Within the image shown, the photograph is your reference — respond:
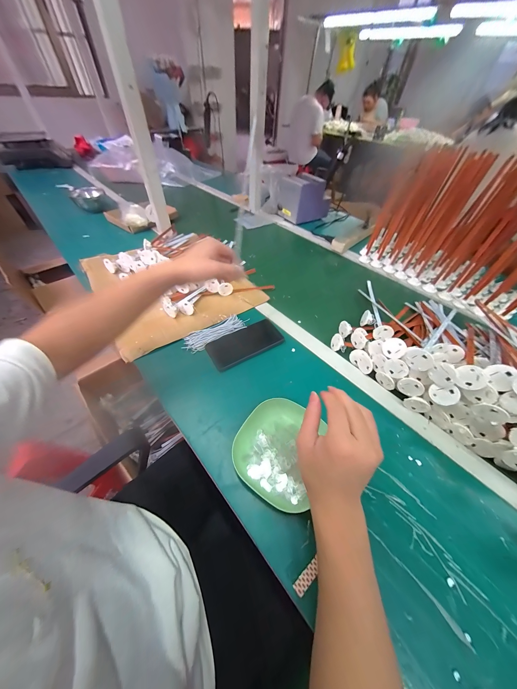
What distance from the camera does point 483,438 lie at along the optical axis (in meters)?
0.35

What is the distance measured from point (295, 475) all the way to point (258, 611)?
15.60 inches

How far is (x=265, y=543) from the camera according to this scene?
11.27 inches

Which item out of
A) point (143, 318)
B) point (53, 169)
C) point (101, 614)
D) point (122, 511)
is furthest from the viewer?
point (53, 169)

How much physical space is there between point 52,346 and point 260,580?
64.3 cm

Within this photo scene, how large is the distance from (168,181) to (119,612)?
151.5cm

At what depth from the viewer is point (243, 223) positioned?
891 mm

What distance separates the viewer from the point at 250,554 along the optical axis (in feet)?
1.82

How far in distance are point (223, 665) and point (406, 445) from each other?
53.9cm

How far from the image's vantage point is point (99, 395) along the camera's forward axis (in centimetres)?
94.0

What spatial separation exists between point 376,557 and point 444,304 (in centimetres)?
63.4

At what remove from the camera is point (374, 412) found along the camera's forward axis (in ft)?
1.32

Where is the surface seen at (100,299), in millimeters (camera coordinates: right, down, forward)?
(-229, -64, 319)

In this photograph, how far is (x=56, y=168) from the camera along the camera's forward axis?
3.829ft

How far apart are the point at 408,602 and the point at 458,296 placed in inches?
27.05

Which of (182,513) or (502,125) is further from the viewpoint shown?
(502,125)

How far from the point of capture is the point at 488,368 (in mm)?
320

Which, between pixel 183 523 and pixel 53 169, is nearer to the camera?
pixel 183 523

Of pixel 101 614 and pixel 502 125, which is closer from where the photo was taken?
pixel 101 614

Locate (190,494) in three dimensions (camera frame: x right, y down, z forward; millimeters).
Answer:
(-179, 397, 587)

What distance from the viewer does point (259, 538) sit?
0.949 feet

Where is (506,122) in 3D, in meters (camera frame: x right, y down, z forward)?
(1.707, -1.525, 1.522)

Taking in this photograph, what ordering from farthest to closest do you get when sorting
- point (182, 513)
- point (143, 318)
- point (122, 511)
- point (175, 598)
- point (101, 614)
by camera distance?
point (182, 513) → point (143, 318) → point (122, 511) → point (175, 598) → point (101, 614)
